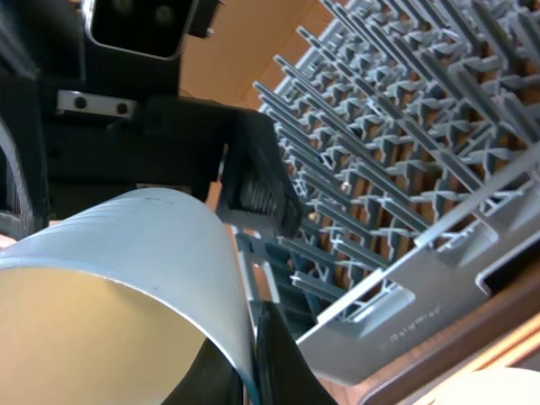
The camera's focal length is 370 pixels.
Relative to the camera, the spot at pixel (340, 259) sits at a depth of 41.8 cm.
The estimated depth of the spot at pixel (365, 134) from the camera is 46.0 cm.
In this image, the depth of the spot at pixel (232, 176) is roughly 20.4 cm.
